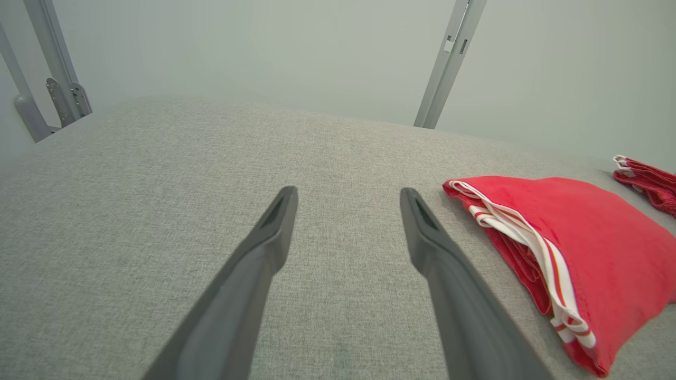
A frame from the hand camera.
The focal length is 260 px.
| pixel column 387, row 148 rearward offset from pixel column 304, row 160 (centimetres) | 5.9 |
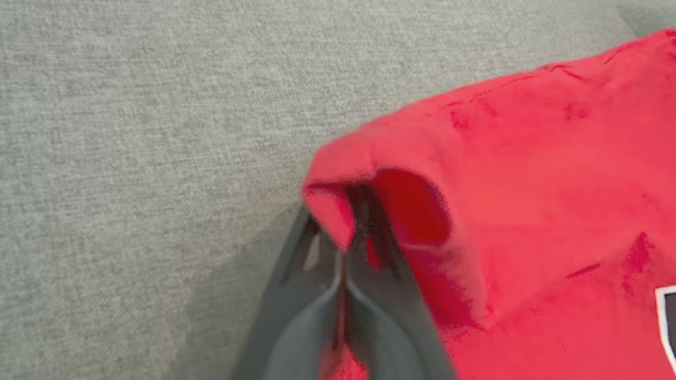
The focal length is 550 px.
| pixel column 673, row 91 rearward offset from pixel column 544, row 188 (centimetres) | 6.6 |
